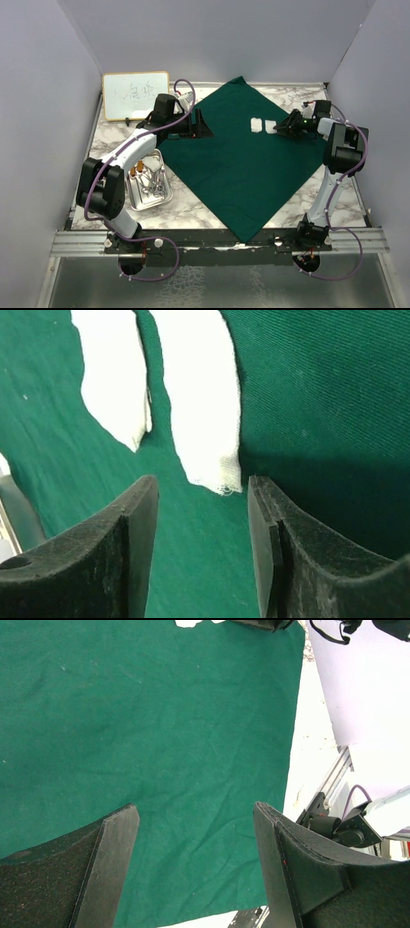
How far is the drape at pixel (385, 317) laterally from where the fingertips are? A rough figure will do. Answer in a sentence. It comes to 4cm to the right.
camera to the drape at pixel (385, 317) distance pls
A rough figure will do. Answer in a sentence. It's about 9cm away.
